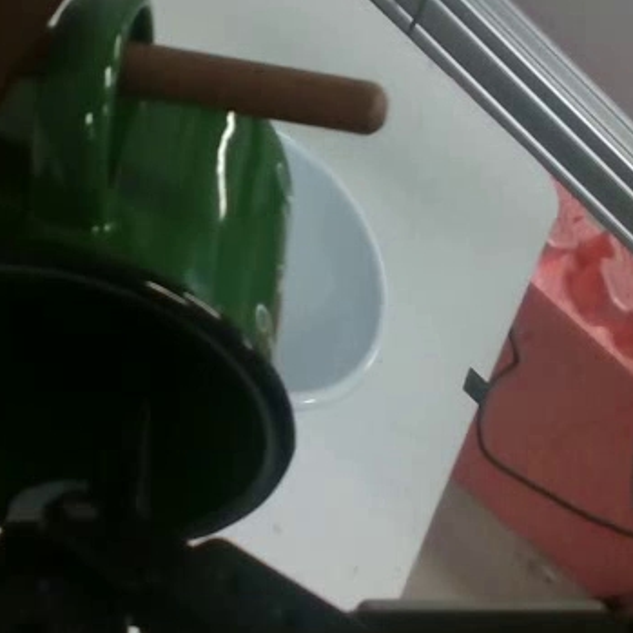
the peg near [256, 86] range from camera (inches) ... 7.3
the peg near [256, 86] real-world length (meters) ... 0.046
